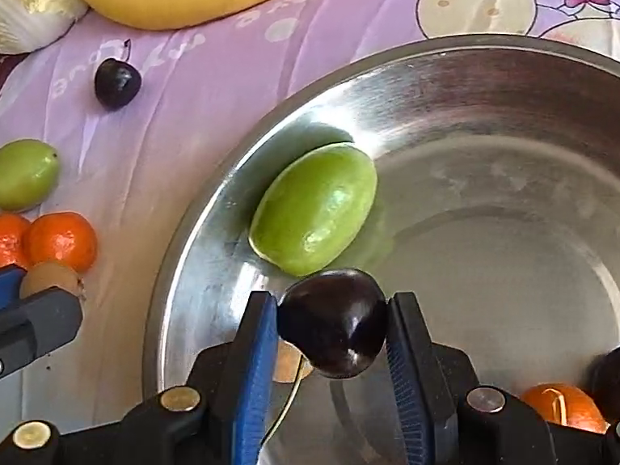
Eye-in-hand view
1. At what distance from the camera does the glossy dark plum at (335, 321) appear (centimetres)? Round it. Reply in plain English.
In this image, the depth of the glossy dark plum at (335, 321) is roughly 11 centimetres.
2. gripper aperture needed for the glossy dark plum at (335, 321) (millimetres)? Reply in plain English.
From the image, the width of the glossy dark plum at (335, 321) is estimated at 27 millimetres.
